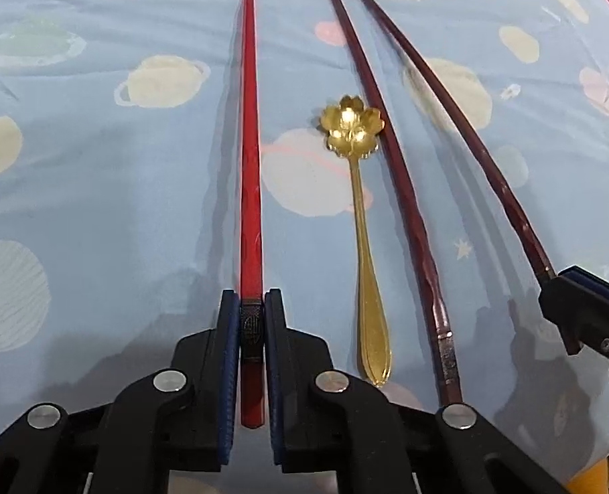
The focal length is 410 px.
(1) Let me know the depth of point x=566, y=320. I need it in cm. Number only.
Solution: 13.9
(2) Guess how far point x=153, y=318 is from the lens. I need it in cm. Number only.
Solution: 14.1
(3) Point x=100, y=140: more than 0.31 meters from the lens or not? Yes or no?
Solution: No.
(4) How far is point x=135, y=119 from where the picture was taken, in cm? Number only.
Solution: 16.3
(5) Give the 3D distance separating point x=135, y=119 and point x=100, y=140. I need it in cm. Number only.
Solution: 1.8
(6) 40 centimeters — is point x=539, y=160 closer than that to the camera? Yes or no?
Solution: Yes.
